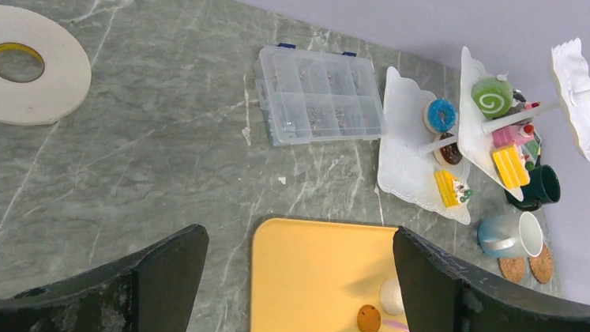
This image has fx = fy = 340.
1. Horizontally in the photo, is the path from the yellow tray seen at [323, 262] to the yellow cake slice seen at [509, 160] to the right or to the left?
Right.
2. On screen, must the yellow tray seen at [323, 262] move down or up to reach the yellow cake slice?
Up.
